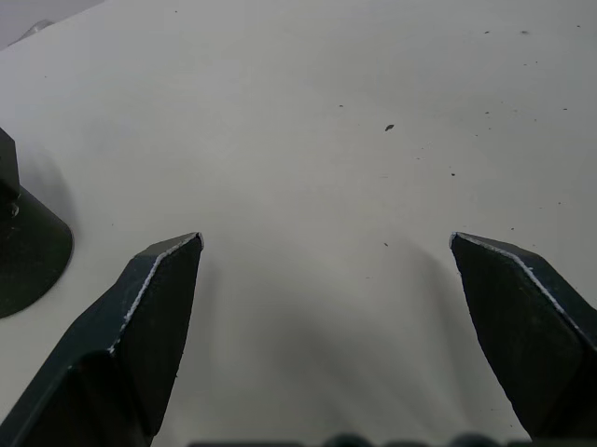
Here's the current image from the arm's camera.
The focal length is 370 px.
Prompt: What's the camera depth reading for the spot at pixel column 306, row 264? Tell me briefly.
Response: About 13.1 centimetres.

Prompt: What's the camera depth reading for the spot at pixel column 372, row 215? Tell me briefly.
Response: About 14.0 centimetres.

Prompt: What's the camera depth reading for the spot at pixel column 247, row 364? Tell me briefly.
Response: About 11.0 centimetres.

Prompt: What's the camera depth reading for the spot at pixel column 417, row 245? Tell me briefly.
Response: About 12.9 centimetres.

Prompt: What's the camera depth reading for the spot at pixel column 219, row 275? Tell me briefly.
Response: About 13.3 centimetres.

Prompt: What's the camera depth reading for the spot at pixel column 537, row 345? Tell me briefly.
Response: About 6.6 centimetres.

